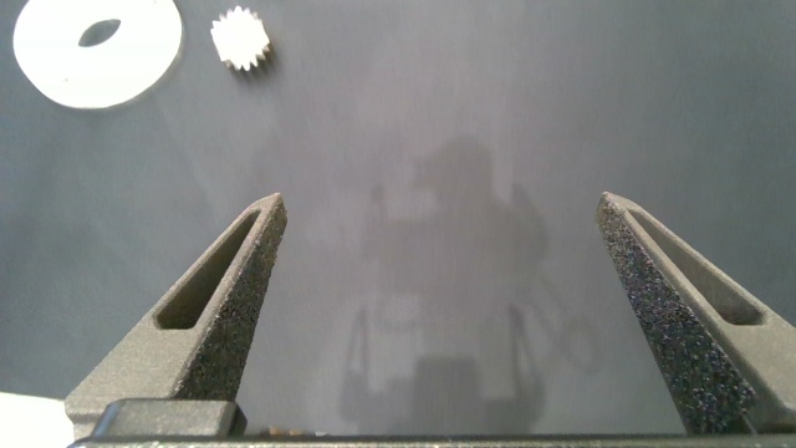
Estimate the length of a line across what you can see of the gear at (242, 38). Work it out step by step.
Actual span ≈ 4.0 cm
Endpoints: (217, 49), (264, 29)
Span in pixels = √((264 - 217)² + (49 - 29)²) = 51 px
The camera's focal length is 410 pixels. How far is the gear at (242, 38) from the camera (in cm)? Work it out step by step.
Distance = focal length × actual span / span in pixels = 410 × 4.0 / 51 = 32.2 cm
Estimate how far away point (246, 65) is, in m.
0.33
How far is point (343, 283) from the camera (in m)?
0.28
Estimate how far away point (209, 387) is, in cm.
7.5
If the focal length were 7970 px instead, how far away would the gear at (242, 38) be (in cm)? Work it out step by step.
Distance = focal length × actual span / span in pixels = 7970 × 4.0 / 51 = 625.1 cm
